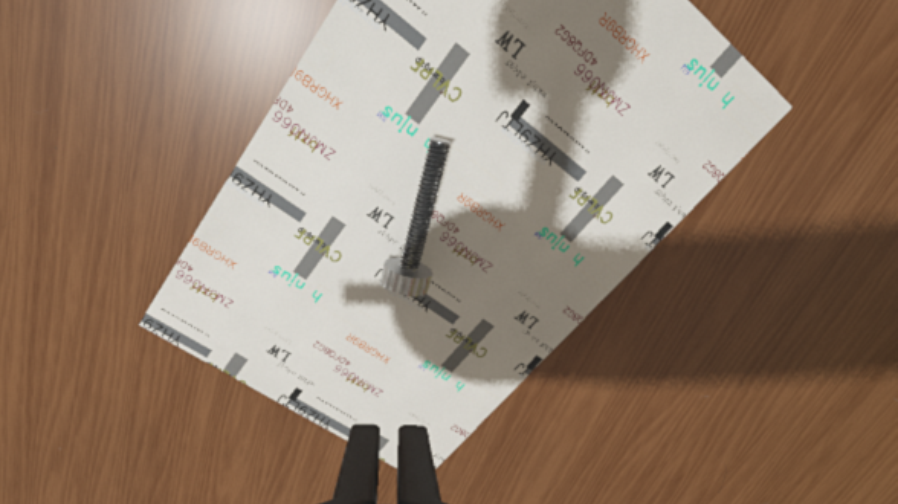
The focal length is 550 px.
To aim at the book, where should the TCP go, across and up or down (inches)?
right: 2.0; up: 1.1
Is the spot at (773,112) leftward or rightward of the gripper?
right
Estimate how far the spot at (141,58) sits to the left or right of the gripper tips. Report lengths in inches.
left: 3.5
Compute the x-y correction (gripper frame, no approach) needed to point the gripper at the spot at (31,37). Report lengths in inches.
left: 5.0; up: 3.3
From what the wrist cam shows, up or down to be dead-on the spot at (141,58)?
up
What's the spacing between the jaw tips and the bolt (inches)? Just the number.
3.7
